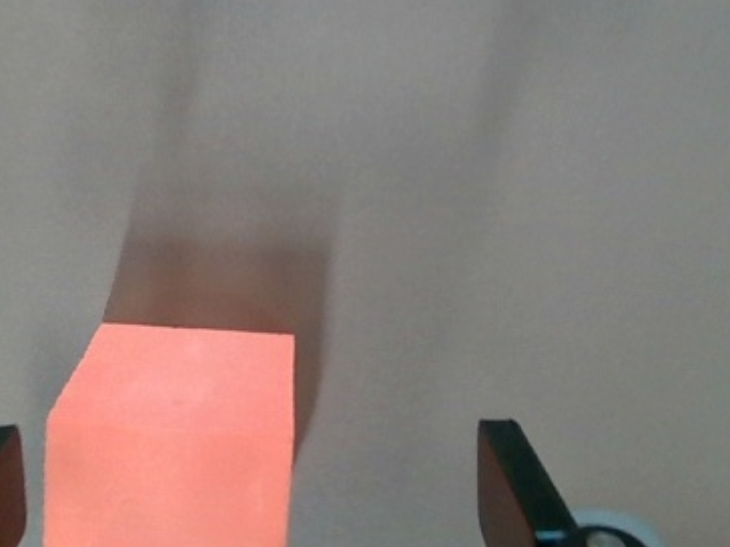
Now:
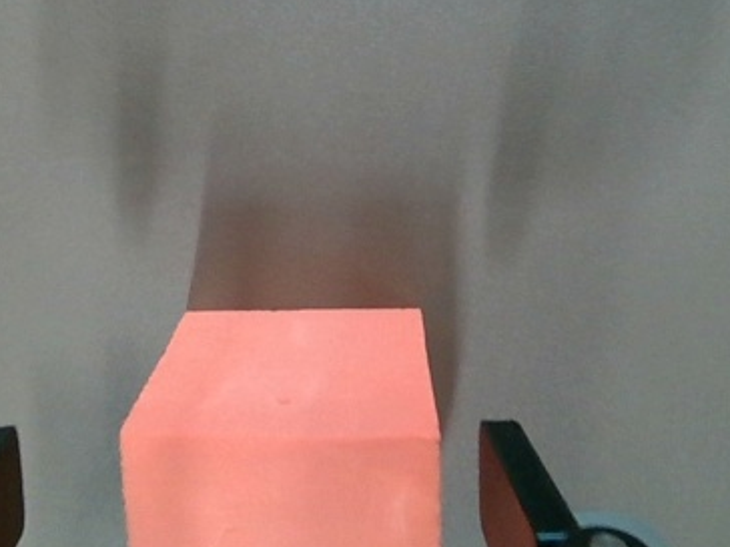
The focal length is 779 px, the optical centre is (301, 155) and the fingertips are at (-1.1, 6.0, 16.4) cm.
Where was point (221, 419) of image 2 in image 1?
[127, 413]
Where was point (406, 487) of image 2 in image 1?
[264, 474]
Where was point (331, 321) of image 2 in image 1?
[221, 340]
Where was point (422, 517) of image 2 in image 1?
[274, 498]
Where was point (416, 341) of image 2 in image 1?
[286, 361]
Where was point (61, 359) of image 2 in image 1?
[1, 356]
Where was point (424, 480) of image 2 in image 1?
[278, 470]
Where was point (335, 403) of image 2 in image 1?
[217, 406]
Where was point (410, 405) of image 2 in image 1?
[274, 411]
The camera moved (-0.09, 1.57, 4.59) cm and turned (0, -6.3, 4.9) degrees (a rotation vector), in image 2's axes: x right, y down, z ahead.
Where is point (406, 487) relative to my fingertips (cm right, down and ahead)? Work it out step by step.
In image 1: (264, 474)
Lens distortion: small
Without the rotation = (264, 474) rotated by (0, 6.3, -4.9) degrees = (377, 473)
Shift in x = 377 - 406 = -29 px
Pixels from centre = 377 - 301 = 76 px
Depth = (focal length * move right - pixels from centre * move ahead) / shift = (779 * (-0.09) - 76 * 4.59) / (-29) = (-70.11 - 348.84) / (-29) = -418.95 / (-29) = 14.4 cm
Right of the camera = (x - centre x) * depth / focal length = (406 - 301) * 14.4 / 779 = 1.9 cm
Down from the camera = (y - centre y) * depth / focal length = (487 - 155) * 14.4 / 779 = 6.1 cm
From the fingertips = (right, down, depth) - fingertips = (1.9, 6.1, 14.4) - (-1.1, 6.0, 16.4) = (3.0, 0.1, -2.0) cm
Between the fingers? maybe
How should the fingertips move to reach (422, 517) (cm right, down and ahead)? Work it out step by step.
In image 1: (274, 498)
Lens distortion: small
Without the rotation = (274, 498) rotated by (0, 6.3, -4.9) degrees = (389, 497)
Shift in x = 389 - 422 = -33 px
Pixels from centre = 389 - 301 = 88 px
Depth = (focal length * move right - pixels from centre * move ahead) / shift = (779 * (-0.09) - 88 * 4.59) / (-33) = (-70.11 - 403.92) / (-33) = -474.03 / (-33) = 14.4 cm
Right of the camera = (x - centre x) * depth / focal length = (422 - 301) * 14.4 / 779 = 2.2 cm
Down from the camera = (y - centre y) * depth / focal length = (517 - 155) * 14.4 / 779 = 6.7 cm
From the fingertips = (right, down, depth) - fingertips = (2.2, 6.7, 14.4) - (-1.1, 6.0, 16.4) = (3.3, 0.7, -2.0) cm
Between the fingers? maybe
